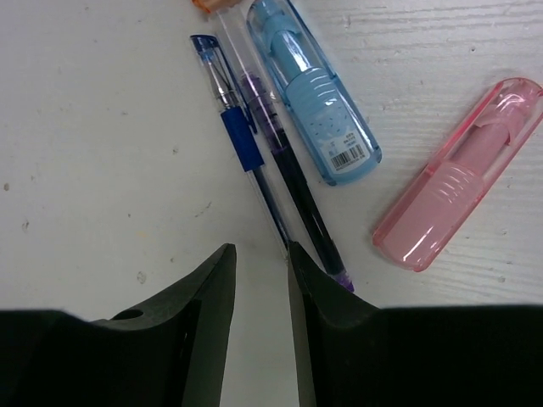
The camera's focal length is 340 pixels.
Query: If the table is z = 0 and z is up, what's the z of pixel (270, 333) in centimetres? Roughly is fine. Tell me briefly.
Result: Measured up from the table, pixel (270, 333) is at 0 centimetres.
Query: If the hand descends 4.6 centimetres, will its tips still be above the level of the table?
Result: No.
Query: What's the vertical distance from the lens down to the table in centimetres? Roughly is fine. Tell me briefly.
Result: The camera is 15 centimetres above the table.
